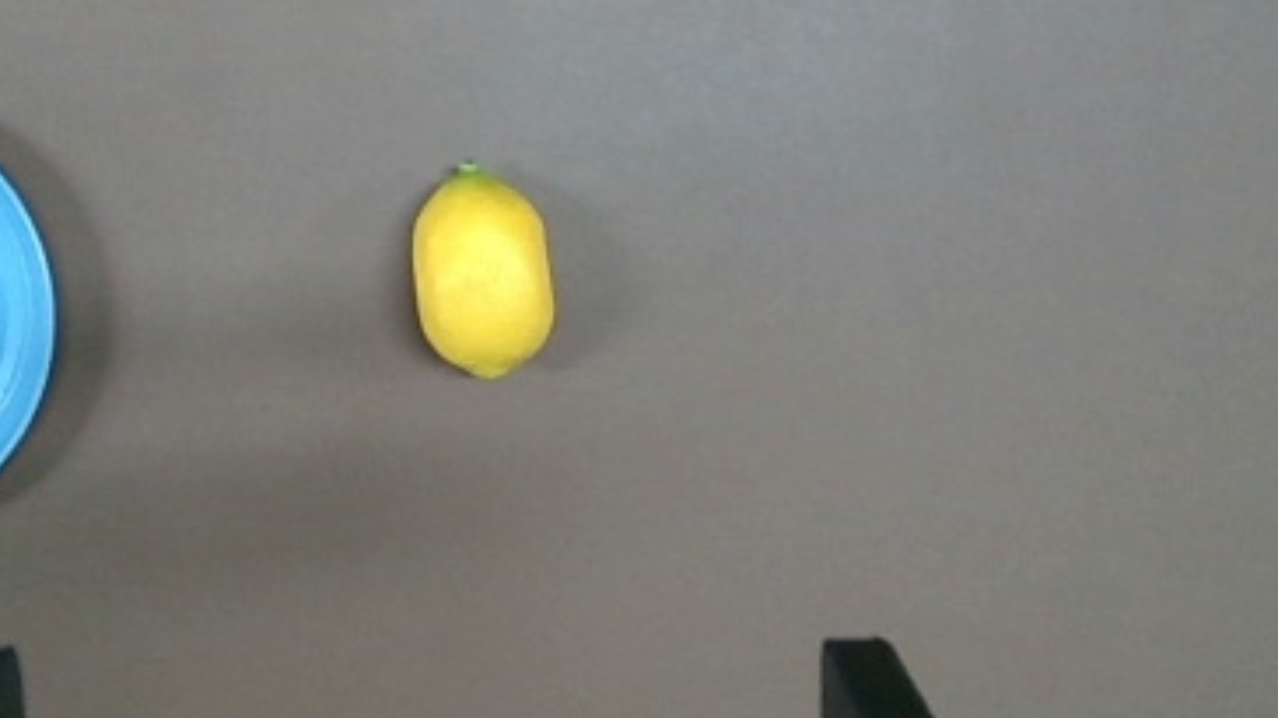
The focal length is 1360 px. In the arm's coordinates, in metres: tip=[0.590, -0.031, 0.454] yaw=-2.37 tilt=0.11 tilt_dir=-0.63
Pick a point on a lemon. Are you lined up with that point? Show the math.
Lemon: at (481, 271)
Spot straight below the gripper: (499, 303)
Gap right in the image ≈ -0.007 m
Gap up in the image ≈ 0.013 m
Image right, in the arm's axes = (cos(yaw), sin(yaw)) = (cos(-2.37), sin(-2.37)) = (-0.717, -0.697)
Image up, in the arm's axes = (-sin(yaw), cos(yaw)) = (0.697, -0.717)
Move = gap right · image right + gap up · image up = -0.007 · (-0.717, -0.697) + 0.013 · (0.697, -0.717) = (0.014, -0.004) m
Goal = tip + move = (0.590, -0.031) + (0.014, -0.004) = (0.604, -0.035) m
Distance to move = √(0.014² + (-0.004)²) = 0.015 m
Lined up (within 0.02 m)? 0.015 < 0.02, so yes
